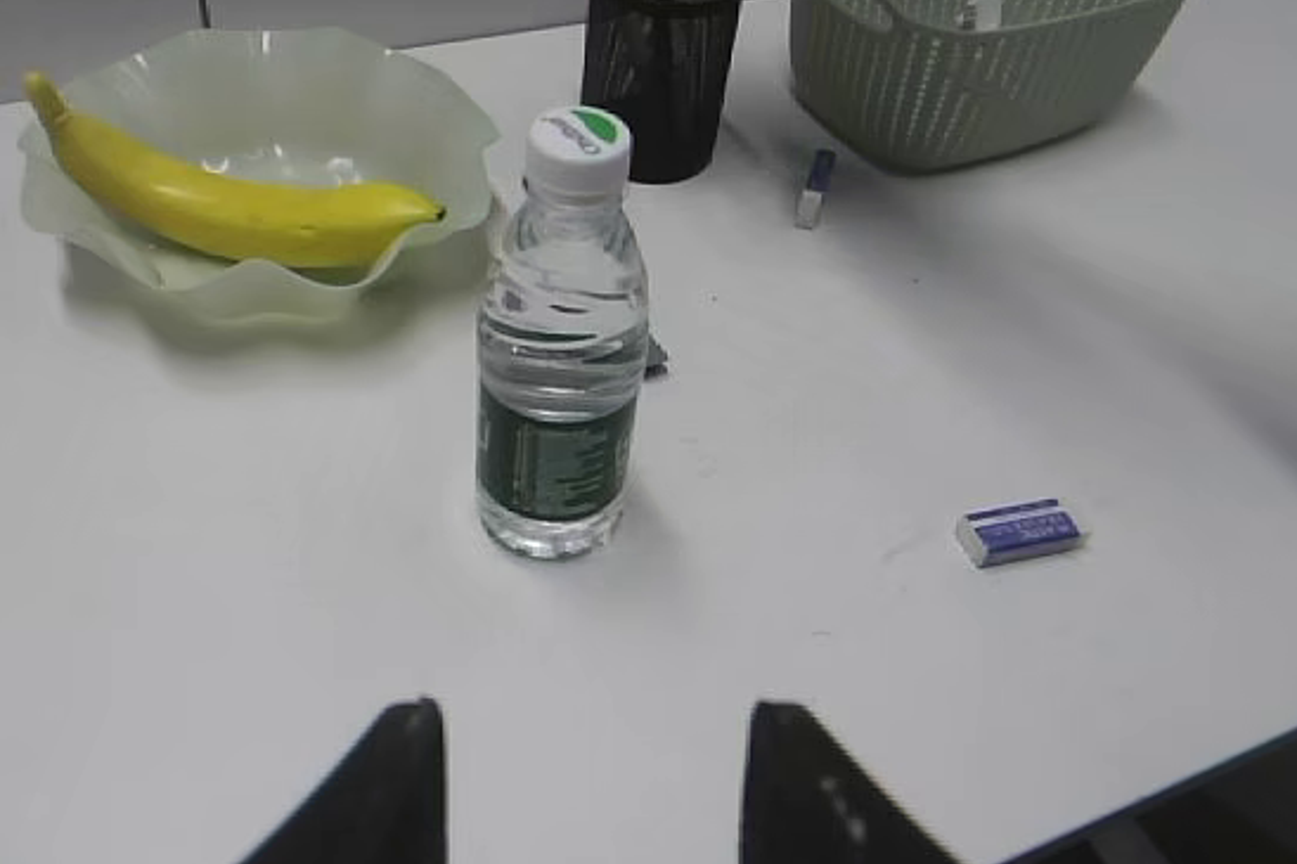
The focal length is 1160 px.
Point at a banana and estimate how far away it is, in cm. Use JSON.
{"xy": [230, 218], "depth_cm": 53.3}
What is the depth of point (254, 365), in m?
0.516
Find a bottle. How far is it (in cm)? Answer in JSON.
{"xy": [562, 325], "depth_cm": 37.0}
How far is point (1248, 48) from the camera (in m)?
0.791
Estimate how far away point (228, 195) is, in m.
0.537
